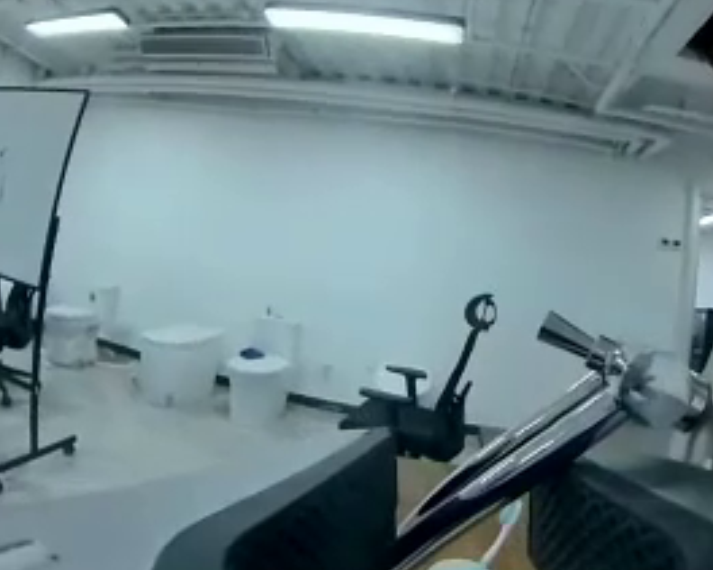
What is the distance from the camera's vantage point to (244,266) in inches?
126.97

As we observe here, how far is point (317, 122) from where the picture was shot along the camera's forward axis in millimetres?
3084

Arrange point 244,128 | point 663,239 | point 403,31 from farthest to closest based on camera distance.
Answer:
point 244,128 > point 663,239 > point 403,31

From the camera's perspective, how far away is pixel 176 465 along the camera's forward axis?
217.1 centimetres

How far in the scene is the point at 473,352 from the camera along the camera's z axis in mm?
2840

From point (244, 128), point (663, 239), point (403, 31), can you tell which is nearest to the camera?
point (403, 31)

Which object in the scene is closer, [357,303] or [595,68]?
[595,68]

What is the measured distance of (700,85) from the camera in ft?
5.42

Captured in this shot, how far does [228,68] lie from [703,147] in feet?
12.44

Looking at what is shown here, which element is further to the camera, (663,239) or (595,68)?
(663,239)

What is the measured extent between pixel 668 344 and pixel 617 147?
5.211 ft

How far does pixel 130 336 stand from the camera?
3.48m

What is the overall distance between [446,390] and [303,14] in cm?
204.3

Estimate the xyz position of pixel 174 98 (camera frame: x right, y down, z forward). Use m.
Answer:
(-1.675, -1.578, 3.380)

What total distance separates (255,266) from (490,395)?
2.00m

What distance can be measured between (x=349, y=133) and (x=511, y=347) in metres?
2.02

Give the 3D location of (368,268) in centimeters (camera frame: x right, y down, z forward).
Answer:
(8.5, -11.6, 300.7)

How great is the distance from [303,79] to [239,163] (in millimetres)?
846

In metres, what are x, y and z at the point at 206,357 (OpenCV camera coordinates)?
(-1.124, 0.550, 3.112)

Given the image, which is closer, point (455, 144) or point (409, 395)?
point (409, 395)

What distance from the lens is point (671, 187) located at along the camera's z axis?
2.46 metres

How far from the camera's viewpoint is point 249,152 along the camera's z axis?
3.21 m

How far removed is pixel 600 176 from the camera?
8.515ft
